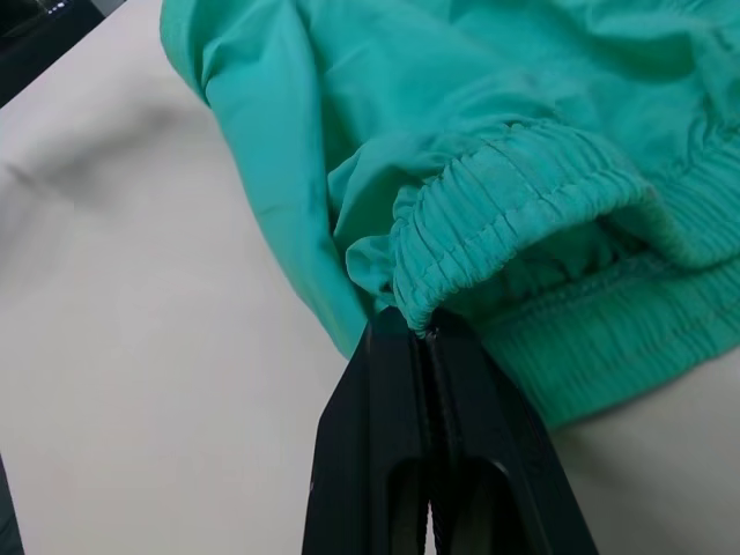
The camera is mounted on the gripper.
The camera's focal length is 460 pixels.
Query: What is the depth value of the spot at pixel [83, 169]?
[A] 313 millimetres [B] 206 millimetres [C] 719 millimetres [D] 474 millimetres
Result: A
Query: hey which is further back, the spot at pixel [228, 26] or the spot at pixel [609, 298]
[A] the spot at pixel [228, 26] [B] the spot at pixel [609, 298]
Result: A
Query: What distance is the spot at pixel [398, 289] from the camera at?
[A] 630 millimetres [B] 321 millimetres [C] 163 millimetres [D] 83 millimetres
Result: D
